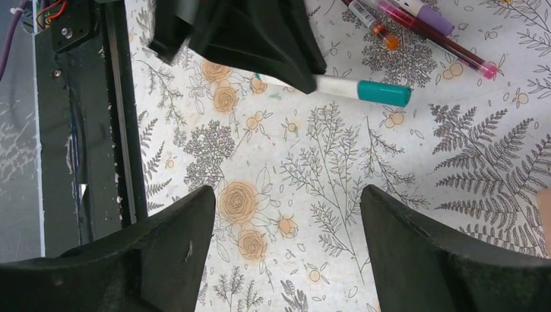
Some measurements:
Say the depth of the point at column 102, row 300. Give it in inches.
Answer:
Maybe 2.5 inches.
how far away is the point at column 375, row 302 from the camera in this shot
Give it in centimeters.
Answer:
The point at column 375, row 302 sits about 25.8 centimeters away.
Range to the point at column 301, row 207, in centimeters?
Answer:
Approximately 29.2 centimeters.
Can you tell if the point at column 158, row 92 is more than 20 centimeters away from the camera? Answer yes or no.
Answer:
yes
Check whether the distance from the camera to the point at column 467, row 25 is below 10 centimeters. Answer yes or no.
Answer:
no
